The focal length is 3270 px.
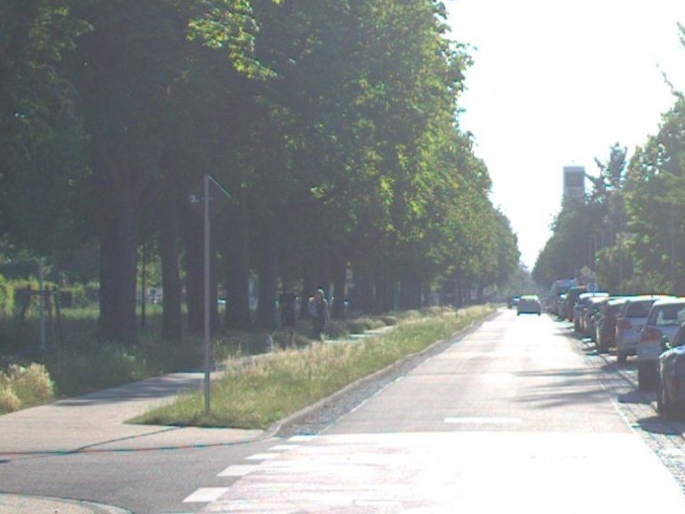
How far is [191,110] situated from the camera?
7170cm

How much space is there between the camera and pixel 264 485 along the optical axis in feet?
86.7

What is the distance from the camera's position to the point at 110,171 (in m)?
70.8

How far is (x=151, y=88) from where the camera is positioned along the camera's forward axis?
66648 millimetres

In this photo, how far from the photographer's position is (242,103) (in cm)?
6754

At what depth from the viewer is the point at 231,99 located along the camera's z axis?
73.8 m

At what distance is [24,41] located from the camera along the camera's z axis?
164 ft

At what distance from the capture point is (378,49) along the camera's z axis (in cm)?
6917

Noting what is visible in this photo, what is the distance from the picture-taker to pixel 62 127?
168ft
